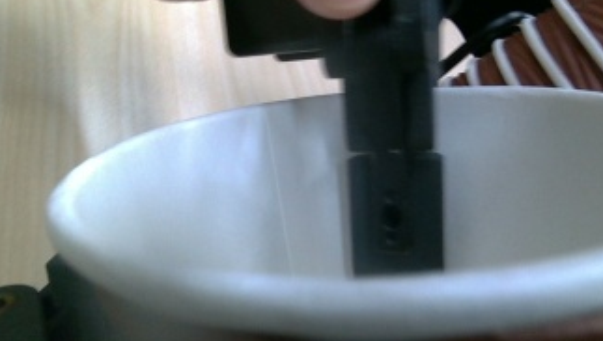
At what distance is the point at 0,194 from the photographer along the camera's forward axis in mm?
139

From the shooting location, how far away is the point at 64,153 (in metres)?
0.158

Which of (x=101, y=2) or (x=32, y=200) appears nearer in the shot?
(x=32, y=200)

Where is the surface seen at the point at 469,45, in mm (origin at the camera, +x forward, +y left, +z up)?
(188, -79, 59)

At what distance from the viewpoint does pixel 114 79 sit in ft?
0.619

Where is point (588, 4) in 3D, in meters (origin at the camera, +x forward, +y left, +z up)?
(0.147, -0.108, 0.062)

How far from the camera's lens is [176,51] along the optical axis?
222 mm

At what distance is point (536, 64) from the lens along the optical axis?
0.503 ft

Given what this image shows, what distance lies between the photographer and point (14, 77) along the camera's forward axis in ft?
0.528

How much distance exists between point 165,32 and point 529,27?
0.587 ft

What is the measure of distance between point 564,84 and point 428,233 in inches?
4.08

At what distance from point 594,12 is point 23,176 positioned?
21.4cm

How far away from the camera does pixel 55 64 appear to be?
6.88 inches

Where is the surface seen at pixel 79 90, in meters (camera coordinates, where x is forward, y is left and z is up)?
(0.175, 0.094, 0.034)

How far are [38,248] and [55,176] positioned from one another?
28 mm

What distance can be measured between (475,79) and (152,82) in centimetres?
15.1

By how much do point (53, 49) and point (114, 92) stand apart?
0.029 meters

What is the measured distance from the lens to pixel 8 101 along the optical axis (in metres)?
0.155

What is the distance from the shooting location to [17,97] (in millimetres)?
158
